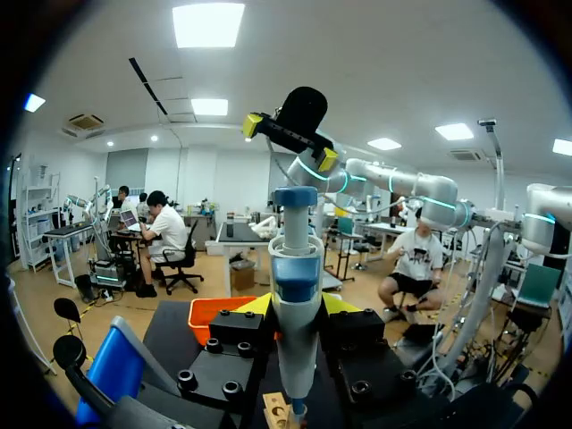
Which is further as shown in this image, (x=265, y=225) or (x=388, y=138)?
(x=388, y=138)

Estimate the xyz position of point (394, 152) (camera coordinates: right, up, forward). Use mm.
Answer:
(2740, 1953, 4441)

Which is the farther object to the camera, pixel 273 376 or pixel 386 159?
pixel 386 159

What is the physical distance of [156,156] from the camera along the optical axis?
159.43 inches

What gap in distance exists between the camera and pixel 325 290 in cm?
242.9

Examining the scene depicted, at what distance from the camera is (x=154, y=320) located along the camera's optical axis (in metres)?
0.46

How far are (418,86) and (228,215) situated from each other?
2.73 metres

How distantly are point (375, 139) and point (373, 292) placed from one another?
10.762 feet

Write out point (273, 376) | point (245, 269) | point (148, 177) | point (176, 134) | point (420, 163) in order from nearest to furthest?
point (273, 376), point (245, 269), point (176, 134), point (148, 177), point (420, 163)

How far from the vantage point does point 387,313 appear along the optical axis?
1710 mm

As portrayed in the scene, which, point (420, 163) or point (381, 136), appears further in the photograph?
point (420, 163)

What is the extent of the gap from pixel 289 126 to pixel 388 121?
11.089 ft

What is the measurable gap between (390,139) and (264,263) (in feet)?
12.10

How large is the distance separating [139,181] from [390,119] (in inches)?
244.77

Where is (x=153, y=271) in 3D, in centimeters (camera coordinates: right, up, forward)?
(-204.3, -69.1, 212.0)

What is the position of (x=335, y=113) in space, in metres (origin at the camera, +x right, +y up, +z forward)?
(0.696, 1.871, 2.805)

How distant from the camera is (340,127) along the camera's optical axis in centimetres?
338.5

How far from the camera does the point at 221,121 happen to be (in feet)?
10.21

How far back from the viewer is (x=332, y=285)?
93.75 inches

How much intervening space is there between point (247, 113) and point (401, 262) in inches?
127.29

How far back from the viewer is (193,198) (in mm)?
4394

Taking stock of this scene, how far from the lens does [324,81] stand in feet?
6.12

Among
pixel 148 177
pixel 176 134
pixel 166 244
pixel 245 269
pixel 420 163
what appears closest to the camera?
pixel 166 244
